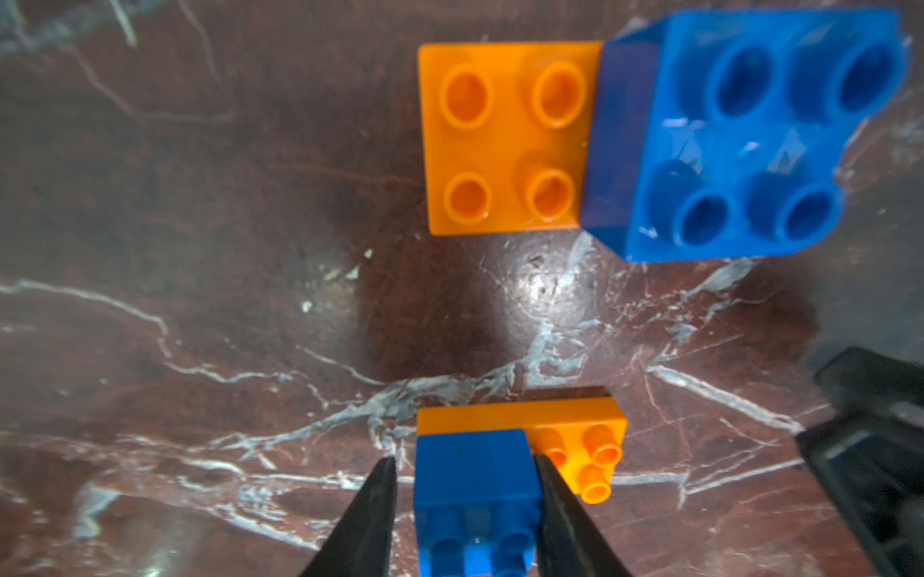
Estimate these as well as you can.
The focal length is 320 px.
Lining up the fingers on the orange lego brick at (505, 97) means moving them 0.8 centimeters to the right and 9.0 centimeters up.
The off-center distance of the small blue lego brick at (476, 483) from the gripper centerline is 0.4 centimeters to the right.
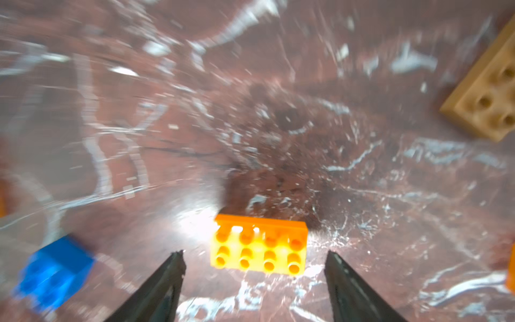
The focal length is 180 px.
Lining up the fingers on the blue lego brick at (54, 274) means moving them 14.3 centimeters to the left and 4.0 centimeters down.
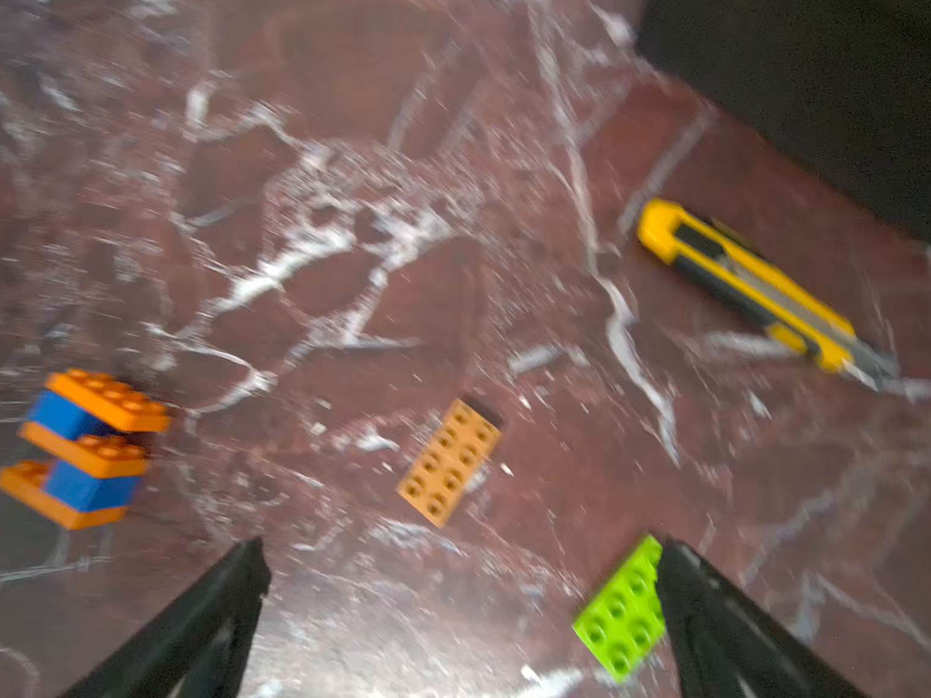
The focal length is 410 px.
Lining up the fingers on the lime-green brick at (618, 626) means moving them 8.4 centimeters to the right and 14.0 centimeters down.
